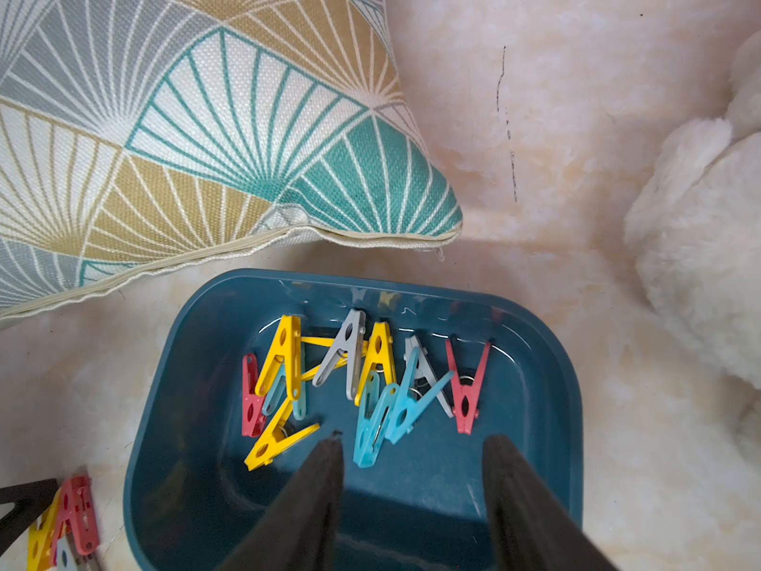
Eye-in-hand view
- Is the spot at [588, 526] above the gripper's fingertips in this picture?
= no
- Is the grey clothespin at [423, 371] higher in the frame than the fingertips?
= yes
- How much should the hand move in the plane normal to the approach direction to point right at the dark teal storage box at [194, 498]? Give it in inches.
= left: 5.7, down: 5.1
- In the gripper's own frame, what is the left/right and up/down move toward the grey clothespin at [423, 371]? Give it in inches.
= right: 0.3, down: 2.5
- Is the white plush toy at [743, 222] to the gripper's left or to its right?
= right
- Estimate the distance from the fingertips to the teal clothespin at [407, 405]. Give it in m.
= 0.112
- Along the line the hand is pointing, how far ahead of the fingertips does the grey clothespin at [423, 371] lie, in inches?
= 4.3
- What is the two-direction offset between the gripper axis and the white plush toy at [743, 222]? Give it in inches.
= right: 5.3, up: 2.0
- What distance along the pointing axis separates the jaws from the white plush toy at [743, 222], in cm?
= 6.4
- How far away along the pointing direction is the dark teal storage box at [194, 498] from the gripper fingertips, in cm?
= 6.7
